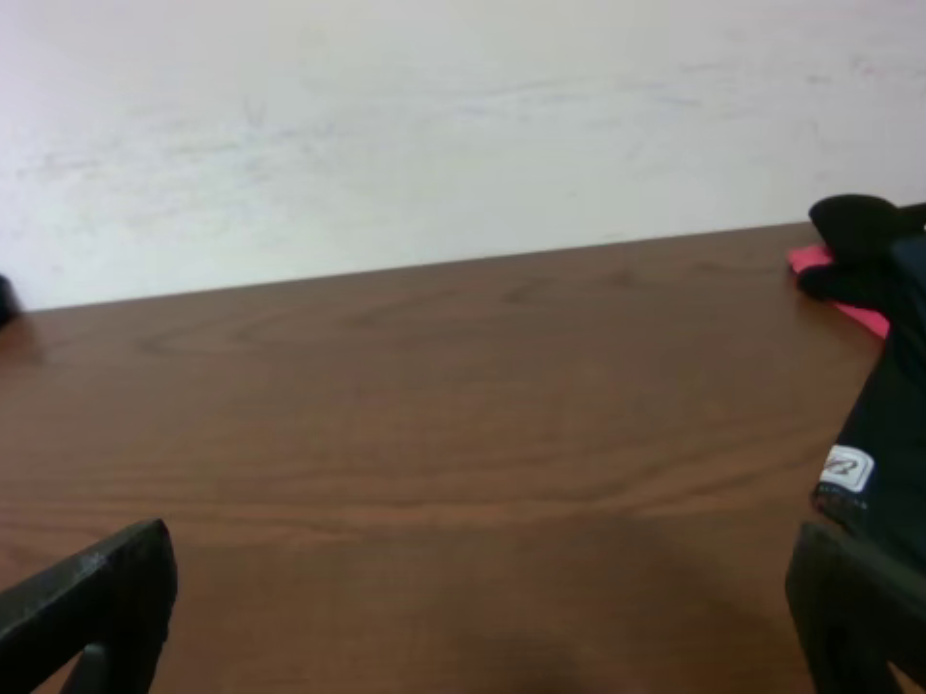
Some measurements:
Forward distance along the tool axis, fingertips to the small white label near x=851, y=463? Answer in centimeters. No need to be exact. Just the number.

19

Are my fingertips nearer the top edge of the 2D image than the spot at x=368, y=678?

yes

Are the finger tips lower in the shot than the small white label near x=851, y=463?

yes

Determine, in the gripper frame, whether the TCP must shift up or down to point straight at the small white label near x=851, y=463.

down

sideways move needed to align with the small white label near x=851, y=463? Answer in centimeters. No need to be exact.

19 to the right

